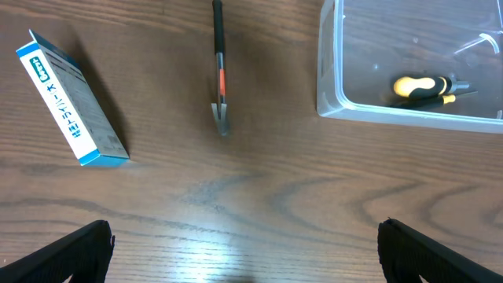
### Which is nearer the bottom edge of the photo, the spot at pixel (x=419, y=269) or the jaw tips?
The spot at pixel (x=419, y=269).

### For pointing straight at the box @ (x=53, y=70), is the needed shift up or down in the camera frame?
Up.

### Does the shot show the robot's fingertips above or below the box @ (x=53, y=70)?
Below.

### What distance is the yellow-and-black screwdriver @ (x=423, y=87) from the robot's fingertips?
35.6 cm.

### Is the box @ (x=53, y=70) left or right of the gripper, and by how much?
Left 19.8 cm.

